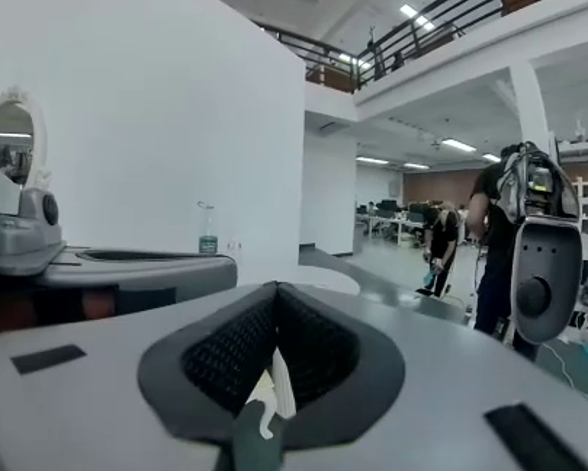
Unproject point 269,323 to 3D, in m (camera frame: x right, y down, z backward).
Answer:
(-0.012, 0.044, -0.110)

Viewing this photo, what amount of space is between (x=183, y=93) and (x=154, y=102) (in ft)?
0.476

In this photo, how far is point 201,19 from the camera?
74.7 cm

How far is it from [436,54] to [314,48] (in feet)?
7.045

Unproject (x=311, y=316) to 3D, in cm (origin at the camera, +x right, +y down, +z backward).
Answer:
(0.7, 3.4, -9.3)

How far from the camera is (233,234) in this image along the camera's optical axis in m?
1.069

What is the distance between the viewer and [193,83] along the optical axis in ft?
2.669

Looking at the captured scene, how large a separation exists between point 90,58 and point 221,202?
91.7 cm

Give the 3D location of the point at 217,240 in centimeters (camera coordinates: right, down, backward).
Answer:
(-35.7, 3.2, -99.8)

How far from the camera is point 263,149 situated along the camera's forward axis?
110.1 cm

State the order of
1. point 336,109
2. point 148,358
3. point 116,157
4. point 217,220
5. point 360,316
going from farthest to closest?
1. point 336,109
2. point 217,220
3. point 116,157
4. point 360,316
5. point 148,358

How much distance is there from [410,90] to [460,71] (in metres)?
0.775

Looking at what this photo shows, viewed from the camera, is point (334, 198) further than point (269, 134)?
Yes

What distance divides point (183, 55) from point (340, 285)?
1315 mm

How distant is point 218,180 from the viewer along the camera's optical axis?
0.981m

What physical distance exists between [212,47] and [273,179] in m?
0.807

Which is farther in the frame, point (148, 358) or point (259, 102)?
point (259, 102)

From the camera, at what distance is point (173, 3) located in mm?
637

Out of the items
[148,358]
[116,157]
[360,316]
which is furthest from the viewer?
[116,157]

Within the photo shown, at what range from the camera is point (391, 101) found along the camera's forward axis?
272.2 cm

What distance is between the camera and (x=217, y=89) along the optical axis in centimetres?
88.6

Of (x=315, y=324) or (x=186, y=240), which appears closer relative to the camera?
(x=315, y=324)

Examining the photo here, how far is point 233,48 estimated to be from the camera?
2.911ft
